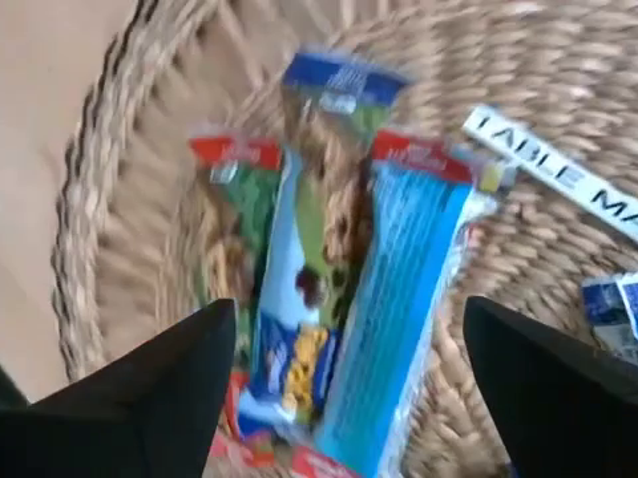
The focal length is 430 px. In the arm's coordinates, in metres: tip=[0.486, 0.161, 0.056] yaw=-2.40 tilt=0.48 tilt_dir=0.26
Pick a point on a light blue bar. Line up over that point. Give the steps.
Light blue bar: pixel (403, 292)
Where the gripper would land: (384, 288)
Error right in the image ≈ 0.006 m
Error up in the image ≈ -0.001 m
Image right, in the arm's axes = (cos(yaw), sin(yaw)) = (cos(-2.40), sin(-2.40)) = (-0.737, -0.675)
Image up, in the arm's axes = (-sin(yaw), cos(yaw)) = (0.675, -0.737)
Move = error right × image right + error up × image up = 0.006 × (-0.737, -0.675) + (-0.001) × (0.675, -0.737) = (-0.005, -0.003) m
New position = tip + move = (0.486, 0.161) + (-0.005, -0.003) = (0.481, 0.158) m
Length of the move = √((-0.005)² + (-0.003)²) = 0.006 m
Lined up before the move (within 0.02 m)? 0.006 < 0.02, so yes
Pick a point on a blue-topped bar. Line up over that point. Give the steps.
Blue-topped bar: pixel (323, 187)
Where the gripper would land: (384, 288)
Error right in the image ≈ -0.020 m
Error up in the image ≈ 0.030 m
Image right, in the arm's axes = (cos(yaw), sin(yaw)) = (cos(-2.40), sin(-2.40)) = (-0.737, -0.675)
Image up, in the arm's axes = (-sin(yaw), cos(yaw)) = (0.675, -0.737)
Move = error right × image right + error up × image up = -0.020 × (-0.737, -0.675) + 0.030 × (0.675, -0.737) = (0.035, -0.009) m
New position = tip + move = (0.486, 0.161) + (0.035, -0.009) = (0.521, 0.152) m
Length of the move = √(0.035² + (-0.009)²) = 0.036 m
Lined up before the move (within 0.02 m)? 0.036 ≥ 0.02, so no
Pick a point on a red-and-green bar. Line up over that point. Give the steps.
Red-and-green bar: pixel (234, 252)
Where the gripper would land: (384, 288)
Error right in the image ≈ -0.053 m
Error up in the image ≈ 0.007 m
Image right, in the arm's axes = (cos(yaw), sin(yaw)) = (cos(-2.40), sin(-2.40)) = (-0.737, -0.675)
Image up, in the arm's axes = (-sin(yaw), cos(yaw)) = (0.675, -0.737)
Move = error right × image right + error up × image up = -0.053 × (-0.737, -0.675) + 0.007 × (0.675, -0.737) = (0.044, 0.031) m
New position = tip + move = (0.486, 0.161) + (0.044, 0.031) = (0.530, 0.192) m
Length of the move = √(0.044² + 0.031²) = 0.054 m
Lined up before the move (within 0.02 m)? 0.054 ≥ 0.02, so no
